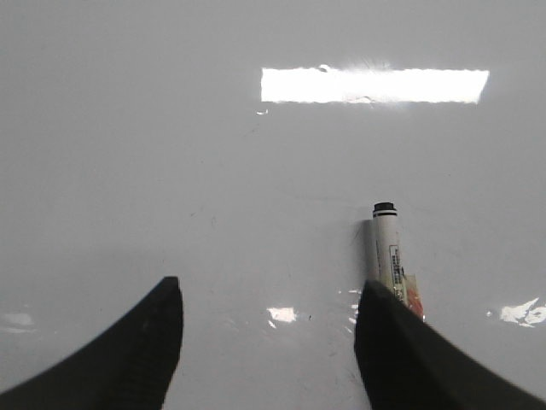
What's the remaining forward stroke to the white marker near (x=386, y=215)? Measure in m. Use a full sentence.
The remaining forward travel before the fingers are even with the white marker near (x=386, y=215) is 0.159 metres.

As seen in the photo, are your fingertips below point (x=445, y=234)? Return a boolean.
True.

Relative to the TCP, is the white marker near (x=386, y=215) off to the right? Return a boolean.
true

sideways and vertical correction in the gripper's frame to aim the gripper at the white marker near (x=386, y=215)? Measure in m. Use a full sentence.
Aligning the claw with the white marker near (x=386, y=215) in the gripper's own frame takes 0.078 metres right and 0.044 metres down.

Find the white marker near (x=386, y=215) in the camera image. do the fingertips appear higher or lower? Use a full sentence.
In the camera image, the fingertips appear lower than the white marker near (x=386, y=215).

